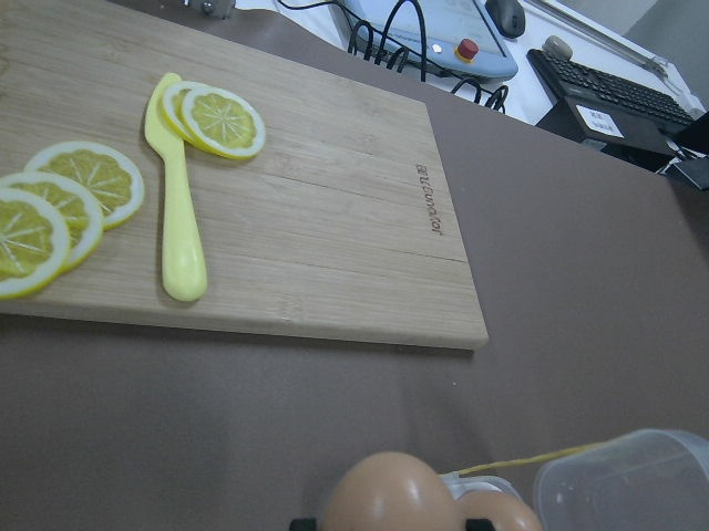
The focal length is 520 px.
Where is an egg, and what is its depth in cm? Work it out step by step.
Position in the image: (390, 491)
Edges: (334, 491), (449, 491)
Apparent size = 449 - 334 = 115 px
Actual size ≈ 3.8 cm
Distance from the camera = focal length × actual size / apparent size = 520 × 3.8 / 115 = 17.2 cm
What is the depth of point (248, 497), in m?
0.248
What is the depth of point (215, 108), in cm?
33.5
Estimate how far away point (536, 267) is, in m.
0.449
